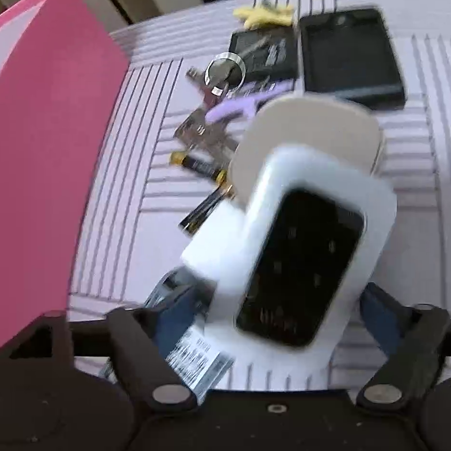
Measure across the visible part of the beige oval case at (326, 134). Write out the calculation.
True size ~ 7.8 cm
Endpoints: (232, 157), (377, 122)
Apparent size = sqrt((377 - 232)**2 + (157 - 122)**2) = 149 px
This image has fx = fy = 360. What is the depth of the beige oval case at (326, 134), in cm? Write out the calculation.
Distance from the camera = focal length * true size / apparent size = 360 * 7.8 / 149 = 18.8 cm
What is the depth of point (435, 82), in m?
0.209
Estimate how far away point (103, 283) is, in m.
0.214
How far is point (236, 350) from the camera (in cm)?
14.7
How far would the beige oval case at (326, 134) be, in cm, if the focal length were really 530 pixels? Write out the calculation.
Distance from the camera = focal length * true size / apparent size = 530 * 7.8 / 149 = 27.7 cm
